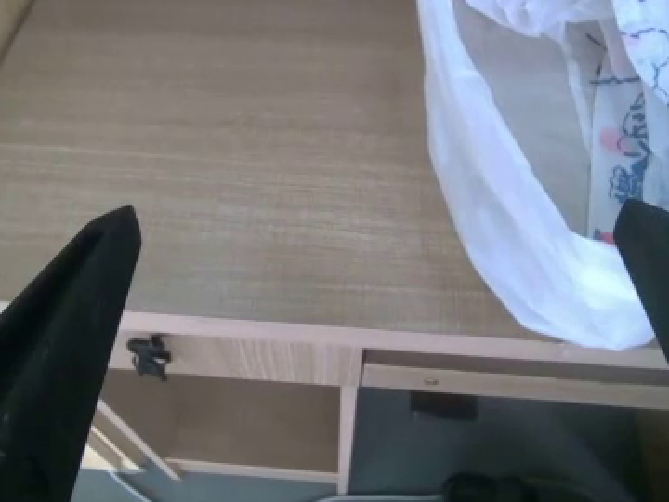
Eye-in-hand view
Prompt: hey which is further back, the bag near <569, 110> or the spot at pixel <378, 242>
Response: the bag near <569, 110>

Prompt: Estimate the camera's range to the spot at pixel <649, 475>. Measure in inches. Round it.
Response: 40 inches

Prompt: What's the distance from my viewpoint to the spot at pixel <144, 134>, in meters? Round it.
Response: 0.46 meters

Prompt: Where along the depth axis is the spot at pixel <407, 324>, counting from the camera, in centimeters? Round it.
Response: 38 centimeters

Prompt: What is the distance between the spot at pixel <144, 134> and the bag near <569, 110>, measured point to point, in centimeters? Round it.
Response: 32 centimeters

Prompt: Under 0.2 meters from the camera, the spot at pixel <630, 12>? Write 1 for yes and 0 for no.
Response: 0

